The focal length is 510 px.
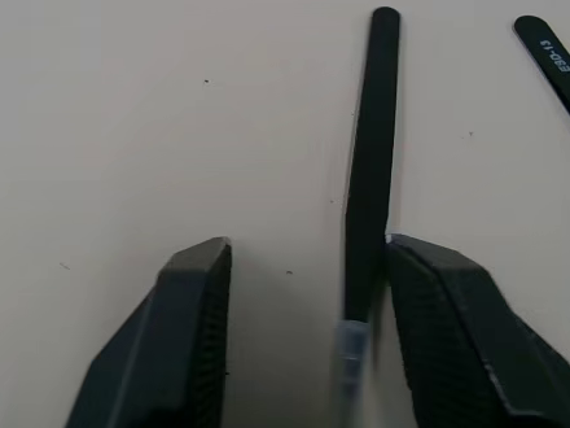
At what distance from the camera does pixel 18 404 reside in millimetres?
86

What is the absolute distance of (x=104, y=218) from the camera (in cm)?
10.6

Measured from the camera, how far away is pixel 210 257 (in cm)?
7.7

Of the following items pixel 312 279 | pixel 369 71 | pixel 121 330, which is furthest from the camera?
pixel 369 71

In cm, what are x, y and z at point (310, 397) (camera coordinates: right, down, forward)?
(0.4, 3.1, 8.8)

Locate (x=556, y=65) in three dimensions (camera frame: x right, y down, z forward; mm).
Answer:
(72, -39, 136)

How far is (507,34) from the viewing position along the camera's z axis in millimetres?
143

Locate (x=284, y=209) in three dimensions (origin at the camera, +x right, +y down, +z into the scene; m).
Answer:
(0.000, -0.001, 0.107)

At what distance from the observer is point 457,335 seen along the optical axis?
0.067 meters

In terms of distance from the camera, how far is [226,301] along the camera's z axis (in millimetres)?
81

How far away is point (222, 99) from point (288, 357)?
2.56 inches

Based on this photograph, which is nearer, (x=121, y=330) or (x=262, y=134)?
(x=121, y=330)

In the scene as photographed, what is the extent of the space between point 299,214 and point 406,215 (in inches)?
0.87

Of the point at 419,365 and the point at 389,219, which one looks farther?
the point at 389,219

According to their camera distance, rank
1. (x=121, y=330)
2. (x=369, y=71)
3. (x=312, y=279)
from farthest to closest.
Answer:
(x=369, y=71), (x=312, y=279), (x=121, y=330)

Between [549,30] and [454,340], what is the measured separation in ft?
0.376

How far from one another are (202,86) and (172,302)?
0.242 feet

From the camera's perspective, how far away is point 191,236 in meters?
0.103

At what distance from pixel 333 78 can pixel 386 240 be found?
4.8 cm

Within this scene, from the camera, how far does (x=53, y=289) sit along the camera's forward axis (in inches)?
3.82

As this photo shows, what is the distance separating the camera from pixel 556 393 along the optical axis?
0.060 meters

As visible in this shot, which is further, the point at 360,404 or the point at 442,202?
the point at 442,202
